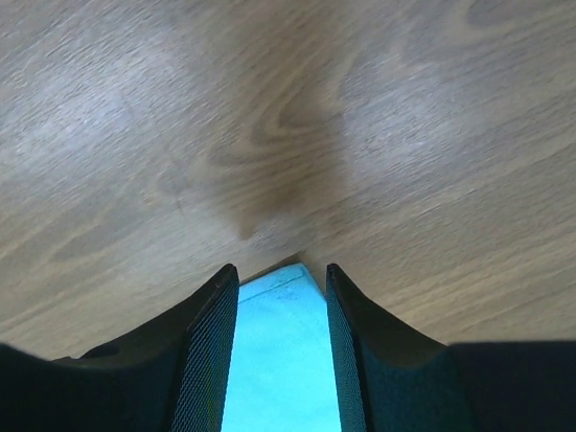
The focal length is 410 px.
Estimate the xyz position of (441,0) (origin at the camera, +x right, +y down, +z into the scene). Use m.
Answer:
(0.047, -0.066, 0.124)

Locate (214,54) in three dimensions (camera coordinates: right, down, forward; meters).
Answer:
(-0.023, -0.052, 0.132)

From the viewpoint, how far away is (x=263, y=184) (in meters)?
0.15

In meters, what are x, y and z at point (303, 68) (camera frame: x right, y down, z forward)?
(0.005, -0.048, 0.134)

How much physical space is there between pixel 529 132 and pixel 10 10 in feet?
0.57

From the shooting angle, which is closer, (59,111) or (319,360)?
(59,111)

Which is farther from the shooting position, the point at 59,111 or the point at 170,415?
the point at 59,111

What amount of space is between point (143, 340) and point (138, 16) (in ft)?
0.32

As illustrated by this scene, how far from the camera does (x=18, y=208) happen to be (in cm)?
15.8

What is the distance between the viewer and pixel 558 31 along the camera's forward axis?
128 mm

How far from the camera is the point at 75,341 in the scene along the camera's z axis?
191 mm

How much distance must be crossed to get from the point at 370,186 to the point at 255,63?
60mm

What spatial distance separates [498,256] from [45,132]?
180mm

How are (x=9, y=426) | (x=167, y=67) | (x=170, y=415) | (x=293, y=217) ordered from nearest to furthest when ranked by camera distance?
(x=9, y=426) → (x=170, y=415) → (x=167, y=67) → (x=293, y=217)

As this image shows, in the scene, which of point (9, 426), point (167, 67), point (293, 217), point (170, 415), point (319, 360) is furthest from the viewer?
point (319, 360)

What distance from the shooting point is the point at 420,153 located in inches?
5.80

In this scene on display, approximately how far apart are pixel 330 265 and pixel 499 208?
0.228 ft

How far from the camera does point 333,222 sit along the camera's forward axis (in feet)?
0.53

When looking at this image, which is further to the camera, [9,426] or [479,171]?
[479,171]

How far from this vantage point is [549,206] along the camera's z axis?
157mm

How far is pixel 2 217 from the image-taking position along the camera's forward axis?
0.16 metres

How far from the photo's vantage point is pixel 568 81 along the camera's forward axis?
0.14 m

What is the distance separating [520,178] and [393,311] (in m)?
0.08
